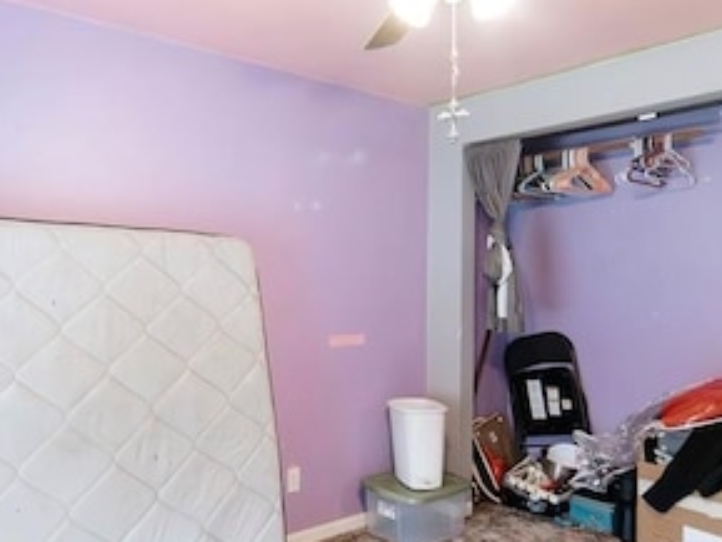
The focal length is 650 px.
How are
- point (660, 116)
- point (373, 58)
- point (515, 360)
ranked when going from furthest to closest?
point (515, 360)
point (660, 116)
point (373, 58)

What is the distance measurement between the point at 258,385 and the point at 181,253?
23.4 inches

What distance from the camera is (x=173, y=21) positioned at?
8.19 ft

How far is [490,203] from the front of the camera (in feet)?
13.0

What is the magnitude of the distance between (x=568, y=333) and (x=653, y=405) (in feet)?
2.25

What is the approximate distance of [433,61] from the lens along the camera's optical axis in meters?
3.14

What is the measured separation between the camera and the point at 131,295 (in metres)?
2.18

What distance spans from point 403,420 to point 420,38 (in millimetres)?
1822

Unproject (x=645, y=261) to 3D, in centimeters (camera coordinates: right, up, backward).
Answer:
(161, 6, -414)

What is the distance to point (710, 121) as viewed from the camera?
380 centimetres

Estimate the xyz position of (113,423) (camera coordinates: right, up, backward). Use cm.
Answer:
(-83, -50, -205)

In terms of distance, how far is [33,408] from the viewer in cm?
187

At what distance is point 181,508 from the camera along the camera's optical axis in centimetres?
218

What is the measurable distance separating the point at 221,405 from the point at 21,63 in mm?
1496

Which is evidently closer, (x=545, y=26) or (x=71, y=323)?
(x=71, y=323)

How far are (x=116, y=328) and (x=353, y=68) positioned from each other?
177 centimetres

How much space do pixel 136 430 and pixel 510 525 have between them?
2.41 metres

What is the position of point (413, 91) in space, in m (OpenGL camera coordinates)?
(0.25, 0.97, -3.60)

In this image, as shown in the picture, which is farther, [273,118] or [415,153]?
[415,153]

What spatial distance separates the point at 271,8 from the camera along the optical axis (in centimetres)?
244

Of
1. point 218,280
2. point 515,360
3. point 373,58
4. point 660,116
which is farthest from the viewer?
point 515,360

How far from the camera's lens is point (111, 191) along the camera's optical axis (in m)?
2.53
